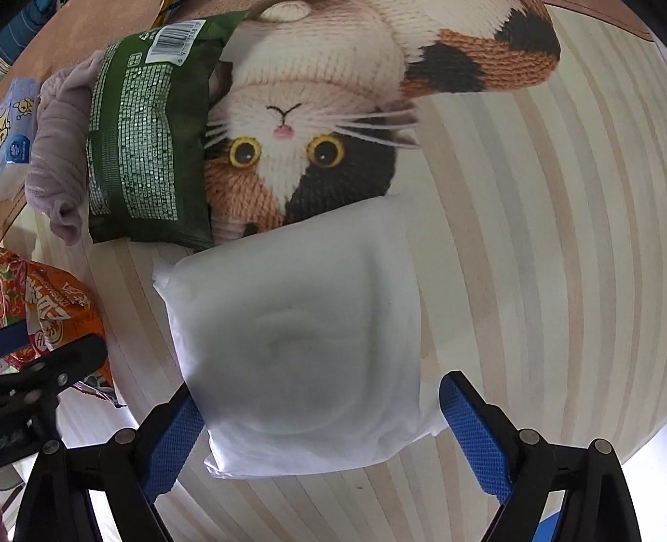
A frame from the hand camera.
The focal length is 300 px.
[request] Which of the surface at (532,337) and the white soft pack at (300,350) is at the greater distance from the camera?
[reply] It's the surface at (532,337).
[request] Depth estimate for the surface at (204,184), please. Measure in meters.
[reply] Close to 0.101 m.
[request] For this image, determine the depth of the surface at (512,191). Measure in meters.
[reply] I'd say 0.098 m.
[request] How far is the surface at (387,281) from me, looking through this camera (meters)?
[reply] The camera is 0.083 m from the surface at (387,281).
[request] Distance of the surface at (454,217) from the lens (meters)?
[reply] 0.102 m or so.
